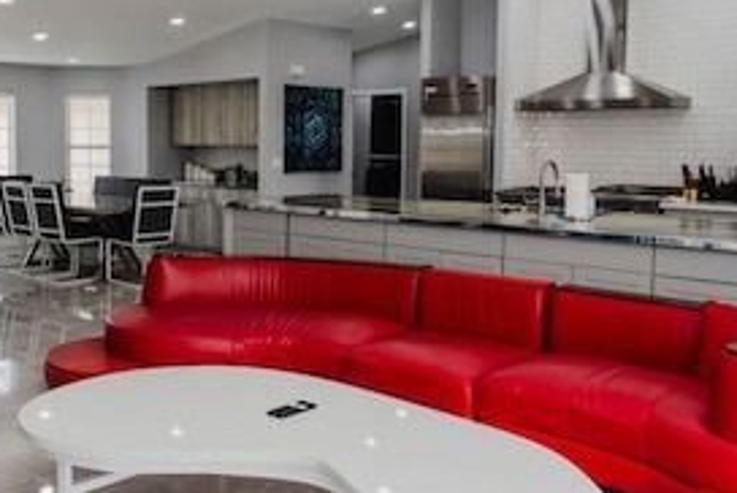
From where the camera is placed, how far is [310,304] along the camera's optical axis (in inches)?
184

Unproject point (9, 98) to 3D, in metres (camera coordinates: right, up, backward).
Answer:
(-4.80, 1.98, -10.91)

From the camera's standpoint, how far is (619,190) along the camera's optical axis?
7.77 metres

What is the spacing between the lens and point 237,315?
4344 mm

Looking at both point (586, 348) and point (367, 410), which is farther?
point (586, 348)

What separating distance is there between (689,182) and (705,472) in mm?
4681

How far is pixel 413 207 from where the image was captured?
5452 millimetres

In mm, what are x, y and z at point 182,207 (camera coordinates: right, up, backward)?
(-2069, 438, -9384)

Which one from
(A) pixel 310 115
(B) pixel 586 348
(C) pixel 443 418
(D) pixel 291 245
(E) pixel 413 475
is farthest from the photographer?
(A) pixel 310 115

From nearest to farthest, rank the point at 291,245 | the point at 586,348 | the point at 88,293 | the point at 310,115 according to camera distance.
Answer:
the point at 586,348 → the point at 291,245 → the point at 88,293 → the point at 310,115

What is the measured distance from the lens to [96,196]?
414 inches

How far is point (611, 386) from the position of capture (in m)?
3.44

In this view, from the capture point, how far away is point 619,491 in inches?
134

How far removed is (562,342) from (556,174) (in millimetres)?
4207

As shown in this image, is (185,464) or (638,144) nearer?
(185,464)

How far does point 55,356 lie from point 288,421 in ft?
5.31

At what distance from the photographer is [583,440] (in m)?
3.41

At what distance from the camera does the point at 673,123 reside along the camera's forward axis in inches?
309

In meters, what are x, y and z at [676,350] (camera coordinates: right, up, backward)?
(1.19, -0.41, -3.73)

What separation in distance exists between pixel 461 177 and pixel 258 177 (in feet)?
8.07

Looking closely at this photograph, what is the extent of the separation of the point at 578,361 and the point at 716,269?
88 centimetres

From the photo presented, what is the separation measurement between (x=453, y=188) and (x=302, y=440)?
6.10 m

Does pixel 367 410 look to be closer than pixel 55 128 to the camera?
Yes
